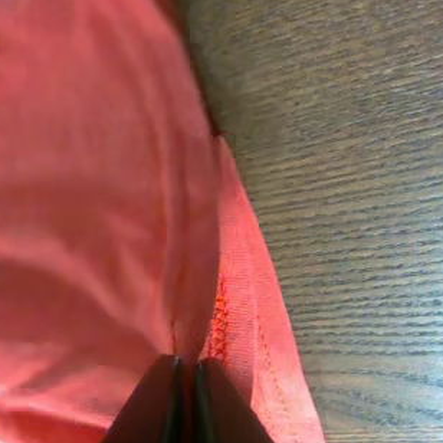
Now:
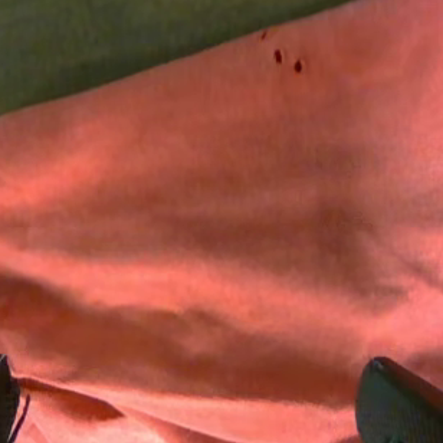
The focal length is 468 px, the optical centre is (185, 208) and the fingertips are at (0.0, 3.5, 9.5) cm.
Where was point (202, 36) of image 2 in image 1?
out of view
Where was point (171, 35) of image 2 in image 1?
out of view
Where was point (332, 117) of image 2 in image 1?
[33, 87]
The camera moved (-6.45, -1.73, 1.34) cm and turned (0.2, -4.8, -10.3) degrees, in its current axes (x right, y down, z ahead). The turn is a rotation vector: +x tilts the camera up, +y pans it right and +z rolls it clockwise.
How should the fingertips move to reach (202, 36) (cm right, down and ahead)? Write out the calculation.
Match in image 1: out of view, so can't triangulate
Depth by eye ≈ 14.1 cm
Right of the camera = (x − centre x) × depth ÷ focal length = (202 − 185) × 14.1 ÷ 468 = 0.5 cm
Down from the camera = (y − centre y) × depth ÷ focal length = (36 − 208) × 14.1 ÷ 468 = -5.2 cm
From the fingertips = (right, down, depth) − fingertips = (0.5, -5.2, 14.1) − (0.0, 3.5, 9.5) = (0.5, -8.7, 4.6) cm
Between the fingers? no
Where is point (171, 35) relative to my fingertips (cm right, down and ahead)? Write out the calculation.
Match in image 1: out of view, so can't triangulate
Depth by eye ≈ 14.5 cm
Right of the camera = (x − centre x) × depth ÷ focal length = (171 − 185) × 14.5 ÷ 468 = -0.4 cm
Down from the camera = (y − centre y) × depth ÷ focal length = (35 − 208) × 14.5 ÷ 468 = -5.4 cm
From the fingertips = (right, down, depth) − fingertips = (-0.4, -5.4, 14.5) − (0.0, 3.5, 9.5) = (-0.4, -8.9, 5.0) cm
Between the fingers? no
